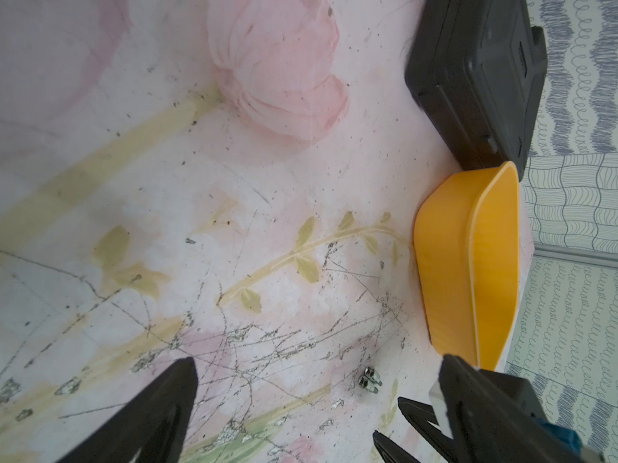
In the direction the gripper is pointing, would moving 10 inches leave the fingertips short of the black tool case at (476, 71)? No
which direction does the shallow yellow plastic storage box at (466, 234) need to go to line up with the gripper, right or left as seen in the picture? Left
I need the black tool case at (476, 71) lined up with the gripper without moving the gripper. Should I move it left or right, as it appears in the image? Left
